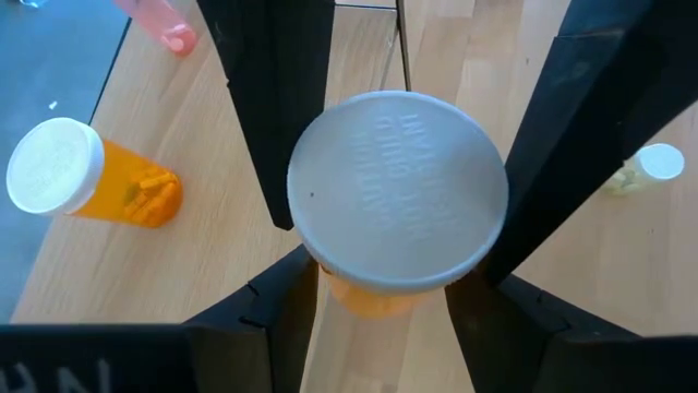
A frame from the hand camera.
The real-world width of the white cap is close to 0.045 metres.
The white cap is at a depth of 0.073 metres.
